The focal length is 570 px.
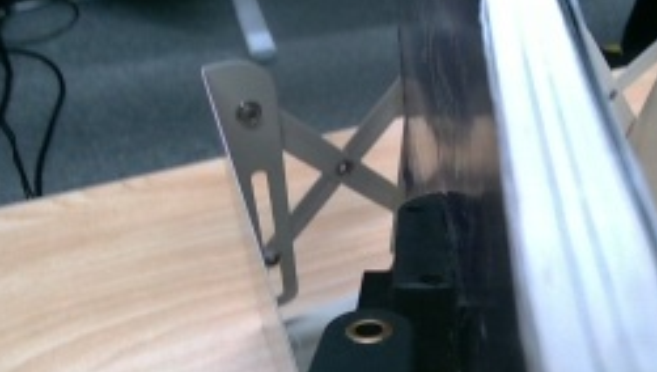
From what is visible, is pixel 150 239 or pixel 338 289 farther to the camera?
pixel 150 239

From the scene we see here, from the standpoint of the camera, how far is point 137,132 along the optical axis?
1.391 m

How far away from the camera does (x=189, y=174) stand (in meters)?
0.403

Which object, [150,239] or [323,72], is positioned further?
[323,72]

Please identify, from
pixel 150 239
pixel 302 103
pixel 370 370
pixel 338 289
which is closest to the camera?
pixel 370 370

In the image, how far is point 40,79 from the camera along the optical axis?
5.002 ft

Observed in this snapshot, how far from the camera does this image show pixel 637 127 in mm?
311

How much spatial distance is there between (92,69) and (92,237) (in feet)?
4.277

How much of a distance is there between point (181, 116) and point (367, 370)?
1414 millimetres

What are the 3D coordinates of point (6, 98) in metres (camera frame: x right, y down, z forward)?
(-0.749, -0.204, 1.472)

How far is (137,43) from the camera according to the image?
5.333 ft

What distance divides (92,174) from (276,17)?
71.1 centimetres

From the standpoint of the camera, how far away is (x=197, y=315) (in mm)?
330

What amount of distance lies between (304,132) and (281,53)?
4.585 ft

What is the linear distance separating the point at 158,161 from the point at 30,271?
996mm

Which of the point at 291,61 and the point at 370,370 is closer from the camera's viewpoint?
the point at 370,370

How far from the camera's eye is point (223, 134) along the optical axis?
0.708 ft

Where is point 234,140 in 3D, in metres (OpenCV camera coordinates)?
(-0.034, -0.017, 0.219)

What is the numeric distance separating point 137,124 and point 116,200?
1.075 meters

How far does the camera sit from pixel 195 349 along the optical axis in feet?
1.036

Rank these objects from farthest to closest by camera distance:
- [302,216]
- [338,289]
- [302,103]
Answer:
[302,103]
[338,289]
[302,216]

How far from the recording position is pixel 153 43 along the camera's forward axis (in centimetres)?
162.5

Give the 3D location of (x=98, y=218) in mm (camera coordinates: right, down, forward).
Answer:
(-141, 21, 378)
